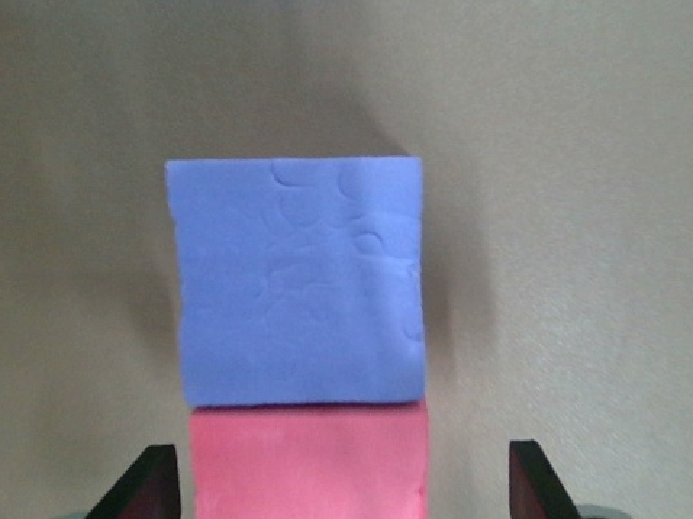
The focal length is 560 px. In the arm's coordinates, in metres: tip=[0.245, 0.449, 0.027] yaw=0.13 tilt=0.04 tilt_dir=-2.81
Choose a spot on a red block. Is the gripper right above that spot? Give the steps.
Red block: at (308, 509)
Where the gripper would land: (345, 448)
Offset right in the image ≈ -0.006 m
Offset up in the image ≈ -0.002 m
Image right, in the arm's axes = (cos(yaw), sin(yaw)) = (cos(0.13), sin(0.13)) = (0.992, 0.130)
Image up, in the arm's axes = (-sin(yaw), cos(yaw)) = (-0.130, 0.992)
Move = offset right × image right + offset up × image up = -0.006 × (0.992, 0.130) + (-0.002) × (-0.130, 0.992) = (-0.006, -0.003) m
New position = tip + move = (0.245, 0.449) + (-0.006, -0.003) = (0.239, 0.446) m
Distance to move = √((-0.006)² + (-0.003)²) = 0.007 m
Lined up (within 0.02 m)? 0.007 < 0.02, so yes
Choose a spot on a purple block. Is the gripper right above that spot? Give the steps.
Purple block: at (299, 283)
Where the gripper would land: (345, 448)
Offset right in the image ≈ -0.007 m
Offset up in the image ≈ 0.054 m
Image right, in the arm's axes = (cos(yaw), sin(yaw)) = (cos(0.13), sin(0.13)) = (0.992, 0.130)
Image up, in the arm's axes = (-sin(yaw), cos(yaw)) = (-0.130, 0.992)
Move = offset right × image right + offset up × image up = -0.007 × (0.992, 0.130) + 0.054 × (-0.130, 0.992) = (-0.014, 0.053) m
New position = tip + move = (0.245, 0.449) + (-0.014, 0.053) = (0.231, 0.502) m
Distance to move = √((-0.014)² + 0.053²) = 0.055 m
Lined up (within 0.02 m)? 0.055 ≥ 0.02, so no
